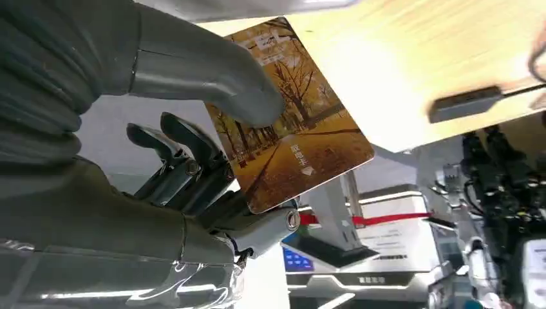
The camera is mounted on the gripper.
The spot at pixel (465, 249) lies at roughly 1.62 m from the camera.
